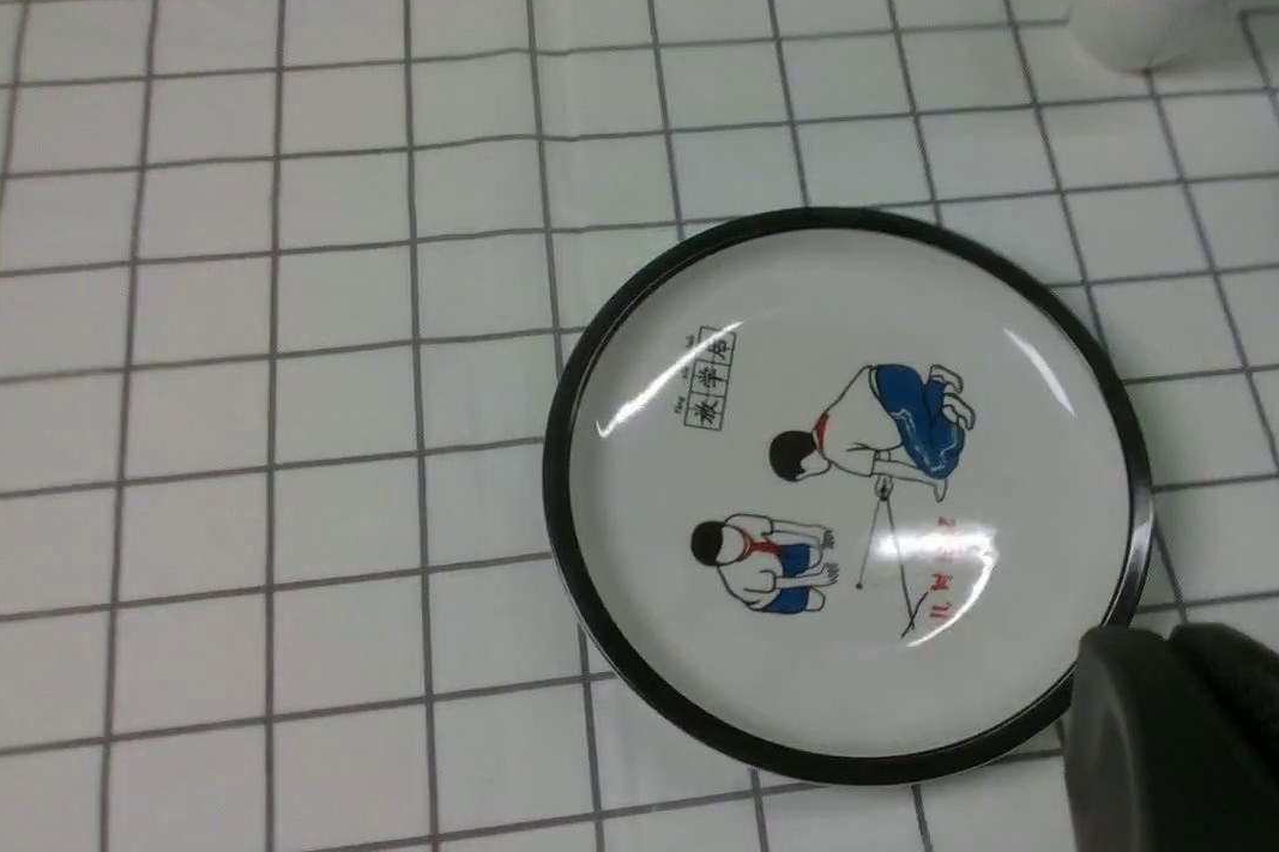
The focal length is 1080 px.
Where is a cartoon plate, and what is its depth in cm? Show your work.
Pixel: (646, 565)
Endpoints: (676, 725), (1011, 263)
Span in the image = √((1011 - 676)² + (725 - 263)²) = 571 px
Actual span ≈ 18.6 cm
Distance from the camera = focal length × actual span / span in the image = 1080 × 18.6 / 571 = 35.2 cm
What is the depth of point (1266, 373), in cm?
38.0
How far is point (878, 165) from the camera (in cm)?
40.4
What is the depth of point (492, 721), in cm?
32.6
